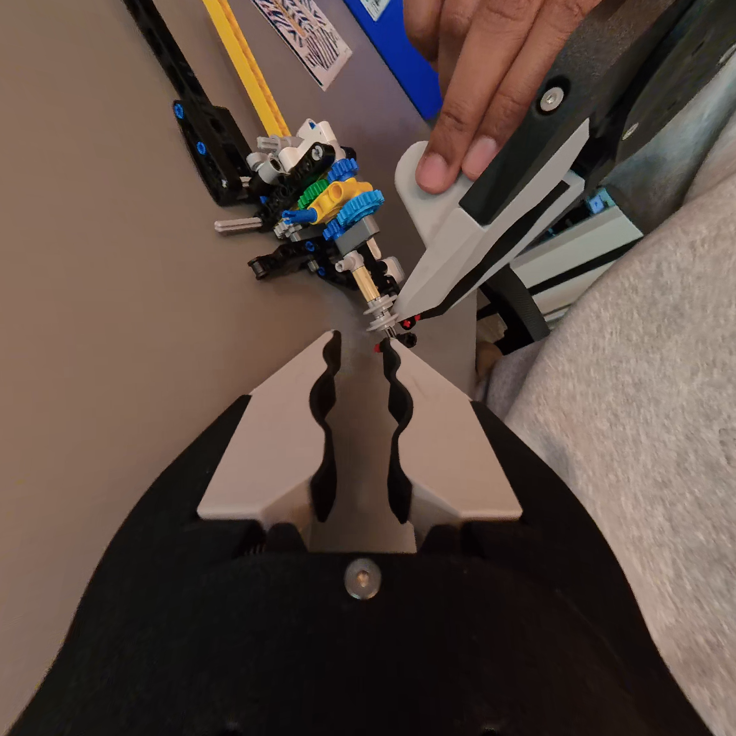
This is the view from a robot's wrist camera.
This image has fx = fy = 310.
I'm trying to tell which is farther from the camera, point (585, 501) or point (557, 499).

Point (585, 501)

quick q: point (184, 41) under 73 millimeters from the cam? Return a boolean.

False

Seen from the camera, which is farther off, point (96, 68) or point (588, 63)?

Point (96, 68)

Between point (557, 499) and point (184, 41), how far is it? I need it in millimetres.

About 260 millimeters

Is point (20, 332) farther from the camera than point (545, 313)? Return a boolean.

False

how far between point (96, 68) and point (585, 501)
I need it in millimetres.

About 329 millimeters

